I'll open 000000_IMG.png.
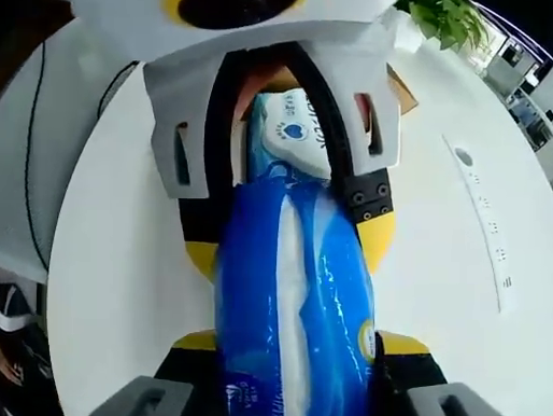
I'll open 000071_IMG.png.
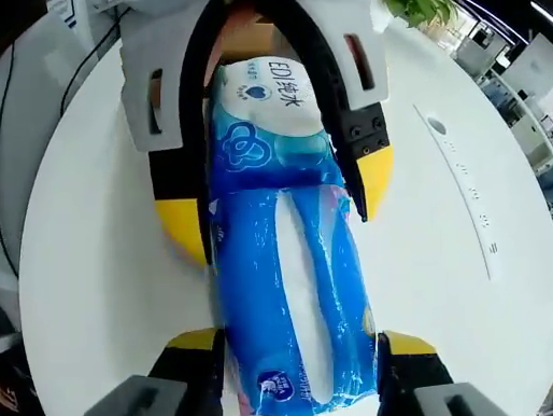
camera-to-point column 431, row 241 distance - 0.189 m
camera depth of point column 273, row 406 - 0.077 m
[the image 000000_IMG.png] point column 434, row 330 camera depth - 0.156 m
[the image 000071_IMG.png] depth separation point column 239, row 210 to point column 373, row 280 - 0.048 m
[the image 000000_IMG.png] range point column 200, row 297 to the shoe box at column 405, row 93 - 0.305 m
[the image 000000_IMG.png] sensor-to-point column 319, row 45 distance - 0.065 m
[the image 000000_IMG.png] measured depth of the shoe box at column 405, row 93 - 0.216 m
